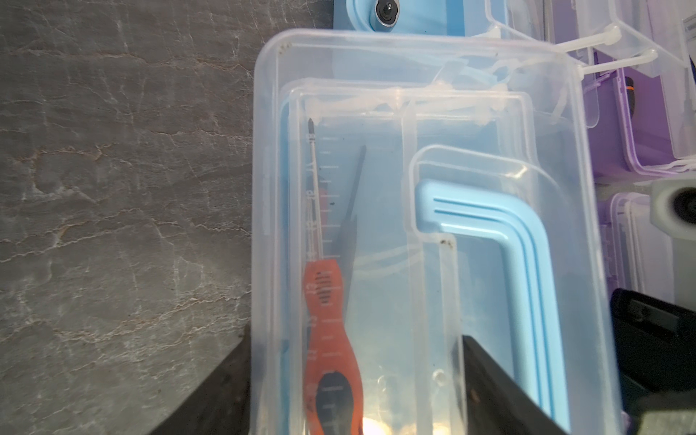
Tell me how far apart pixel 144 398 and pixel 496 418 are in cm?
21.1

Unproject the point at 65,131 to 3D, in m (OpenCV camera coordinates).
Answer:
(-0.192, -0.053, 0.164)

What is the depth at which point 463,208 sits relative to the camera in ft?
0.306

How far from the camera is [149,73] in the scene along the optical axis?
18.5cm

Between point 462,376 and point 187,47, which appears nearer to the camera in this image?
point 462,376

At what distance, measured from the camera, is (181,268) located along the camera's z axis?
178 millimetres

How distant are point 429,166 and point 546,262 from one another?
0.053m

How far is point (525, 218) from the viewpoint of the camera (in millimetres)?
89

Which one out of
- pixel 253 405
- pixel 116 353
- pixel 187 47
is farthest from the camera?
pixel 187 47

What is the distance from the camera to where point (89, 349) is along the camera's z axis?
0.156m

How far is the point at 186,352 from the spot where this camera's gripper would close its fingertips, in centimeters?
14.6

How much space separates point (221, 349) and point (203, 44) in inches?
8.94

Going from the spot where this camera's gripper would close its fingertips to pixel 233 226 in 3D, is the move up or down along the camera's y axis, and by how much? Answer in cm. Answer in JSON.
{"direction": "up", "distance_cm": 4.2}

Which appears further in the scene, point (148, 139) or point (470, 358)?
point (148, 139)

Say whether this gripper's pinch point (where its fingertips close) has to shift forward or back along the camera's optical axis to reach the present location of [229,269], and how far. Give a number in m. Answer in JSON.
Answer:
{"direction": "forward", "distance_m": 0.093}

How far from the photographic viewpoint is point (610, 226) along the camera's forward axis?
0.252 m

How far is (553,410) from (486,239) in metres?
0.062

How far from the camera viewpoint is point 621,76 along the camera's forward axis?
292 millimetres

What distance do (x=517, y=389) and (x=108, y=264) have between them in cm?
23.1

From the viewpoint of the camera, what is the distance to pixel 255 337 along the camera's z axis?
8.0 cm

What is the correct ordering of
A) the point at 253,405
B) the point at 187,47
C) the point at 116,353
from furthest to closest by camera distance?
1. the point at 187,47
2. the point at 116,353
3. the point at 253,405

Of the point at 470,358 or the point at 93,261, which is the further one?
the point at 93,261

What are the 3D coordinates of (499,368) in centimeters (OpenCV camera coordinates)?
(4.6, 4.5, 7.5)

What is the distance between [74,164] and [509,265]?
26.0 cm

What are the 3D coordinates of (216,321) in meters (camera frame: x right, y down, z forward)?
(-0.099, 0.075, 0.182)

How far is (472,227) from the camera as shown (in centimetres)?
9.5

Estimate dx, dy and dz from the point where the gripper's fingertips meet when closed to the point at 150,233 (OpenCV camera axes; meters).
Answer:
(-0.142, -0.038, 0.079)
